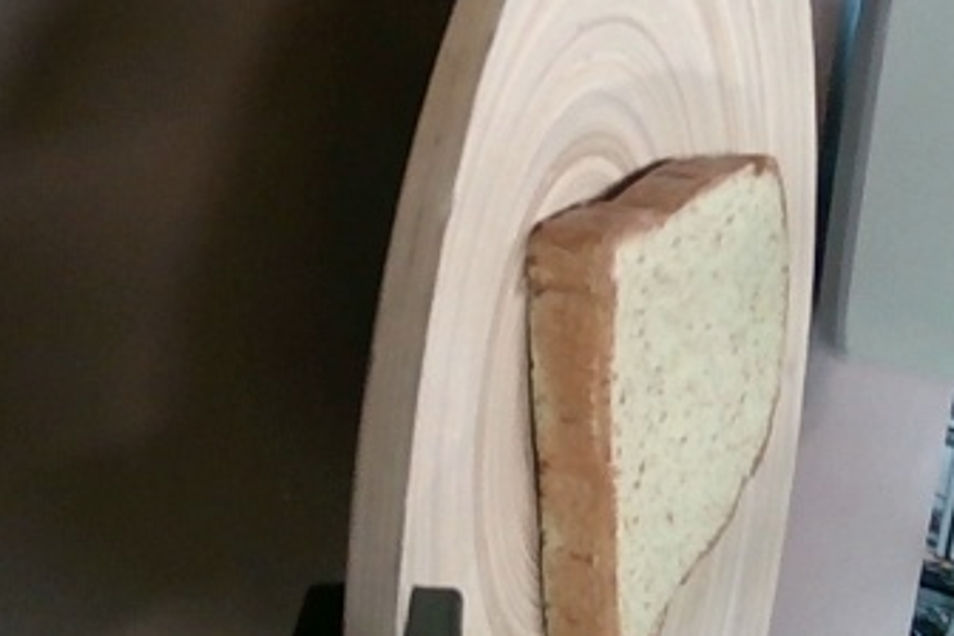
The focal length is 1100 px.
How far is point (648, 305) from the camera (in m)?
0.24
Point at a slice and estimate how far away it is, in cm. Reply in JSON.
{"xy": [657, 282], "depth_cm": 23.9}
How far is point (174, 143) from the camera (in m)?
0.19
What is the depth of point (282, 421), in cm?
22.8
